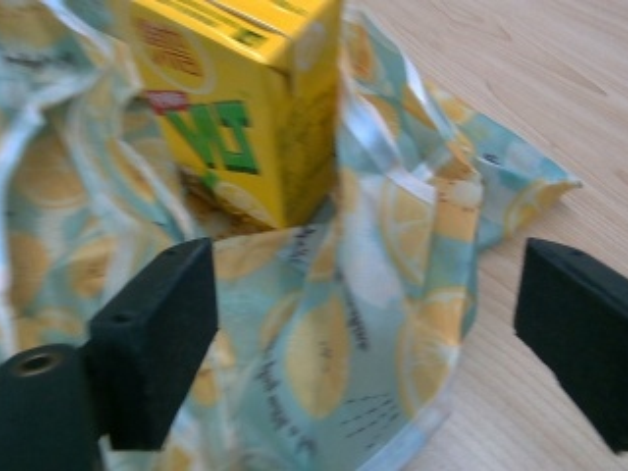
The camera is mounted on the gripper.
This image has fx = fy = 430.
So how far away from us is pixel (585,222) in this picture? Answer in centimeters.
From the viewpoint of this photo, pixel (585,222) is 21.2 cm away.
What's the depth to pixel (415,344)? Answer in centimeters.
Looking through the camera, pixel (415,344) is about 13.3 cm away.
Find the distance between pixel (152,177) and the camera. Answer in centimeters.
The distance from the camera to pixel (152,177) is 19.3 cm.
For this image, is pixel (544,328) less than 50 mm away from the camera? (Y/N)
N
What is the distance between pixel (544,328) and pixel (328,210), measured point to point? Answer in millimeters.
Going straight from pixel (544,328) to pixel (328,210) covers 129 mm.
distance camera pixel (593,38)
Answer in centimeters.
Measured from the camera, pixel (593,38) is 28.6 cm away.
